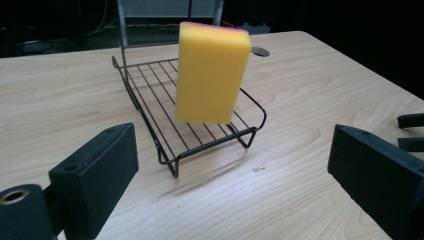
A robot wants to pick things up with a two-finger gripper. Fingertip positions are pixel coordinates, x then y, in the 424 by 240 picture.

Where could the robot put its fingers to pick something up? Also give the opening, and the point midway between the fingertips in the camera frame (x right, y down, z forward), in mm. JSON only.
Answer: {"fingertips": [[101, 82], [133, 84]], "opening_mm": 43, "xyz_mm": [-136, -53, 312]}

